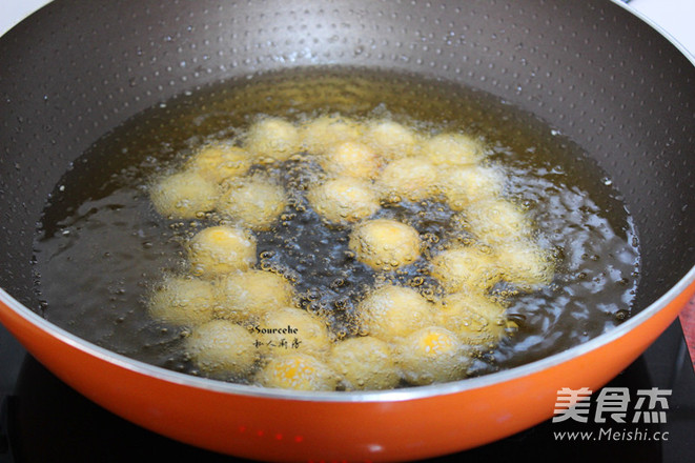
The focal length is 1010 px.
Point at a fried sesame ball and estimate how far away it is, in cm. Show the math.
Position in the image: (298, 374)
Endpoints: (259, 371), (339, 378)
Apparent span = sqrt((339 - 259)^2 + (378 - 371)^2) = 80 px
Actual span ≈ 3.1 cm
Depth = focal length * actual span / apparent span = 1010 * 3.1 / 80 = 39.1 cm
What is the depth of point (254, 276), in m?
0.43
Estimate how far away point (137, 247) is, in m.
0.45
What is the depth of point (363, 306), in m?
0.42
